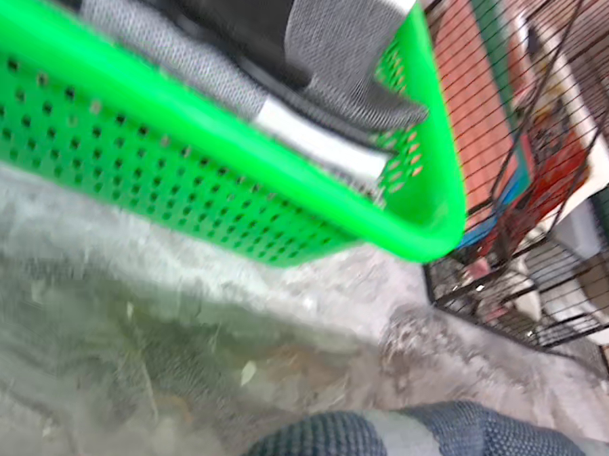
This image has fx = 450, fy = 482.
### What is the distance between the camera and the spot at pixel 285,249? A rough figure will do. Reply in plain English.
The distance from the camera to the spot at pixel 285,249 comes out to 22 cm.

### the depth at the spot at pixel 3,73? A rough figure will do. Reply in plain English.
The spot at pixel 3,73 is at a depth of 14 cm.

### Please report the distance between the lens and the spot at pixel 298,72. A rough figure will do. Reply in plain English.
From where the picture was taken, the spot at pixel 298,72 is about 21 cm away.

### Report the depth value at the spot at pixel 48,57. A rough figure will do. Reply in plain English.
The camera sees the spot at pixel 48,57 at a depth of 11 cm.

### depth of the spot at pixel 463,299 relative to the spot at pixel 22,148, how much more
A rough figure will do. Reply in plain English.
Along the depth axis, the spot at pixel 463,299 lies beyond the spot at pixel 22,148 by 20 cm.

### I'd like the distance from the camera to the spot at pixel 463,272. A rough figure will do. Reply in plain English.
The spot at pixel 463,272 lies at roughly 37 cm from the camera.

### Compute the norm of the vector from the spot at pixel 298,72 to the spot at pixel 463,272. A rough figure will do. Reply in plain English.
The spot at pixel 298,72 and the spot at pixel 463,272 sit about 23 cm from each other.

